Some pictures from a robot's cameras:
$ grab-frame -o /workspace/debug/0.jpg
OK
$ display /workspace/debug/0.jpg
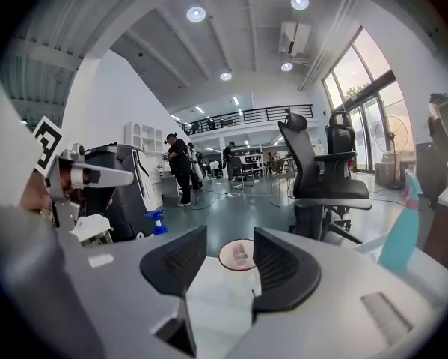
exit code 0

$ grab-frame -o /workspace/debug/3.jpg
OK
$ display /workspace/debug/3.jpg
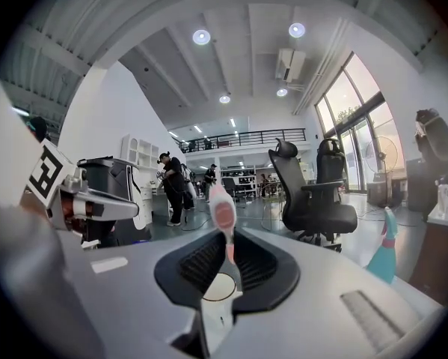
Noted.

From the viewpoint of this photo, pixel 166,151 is 11.1 feet away.
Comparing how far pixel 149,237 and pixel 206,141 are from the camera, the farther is pixel 206,141.
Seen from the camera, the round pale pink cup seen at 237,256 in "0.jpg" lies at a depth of 0.6 feet.
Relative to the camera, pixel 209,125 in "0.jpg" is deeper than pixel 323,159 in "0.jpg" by 18.2 feet.
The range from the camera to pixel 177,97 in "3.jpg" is 17.2 feet.
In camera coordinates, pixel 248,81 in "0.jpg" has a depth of 15.1 feet.
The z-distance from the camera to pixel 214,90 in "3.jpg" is 17.0 feet.
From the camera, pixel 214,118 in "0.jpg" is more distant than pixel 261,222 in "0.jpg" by 15.5 feet.
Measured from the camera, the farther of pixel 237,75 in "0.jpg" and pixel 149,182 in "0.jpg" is pixel 237,75 in "0.jpg".
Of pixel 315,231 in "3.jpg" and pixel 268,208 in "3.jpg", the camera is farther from pixel 268,208 in "3.jpg".
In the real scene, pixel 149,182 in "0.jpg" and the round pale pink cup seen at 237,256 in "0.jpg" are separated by 5.1 feet, point to point.
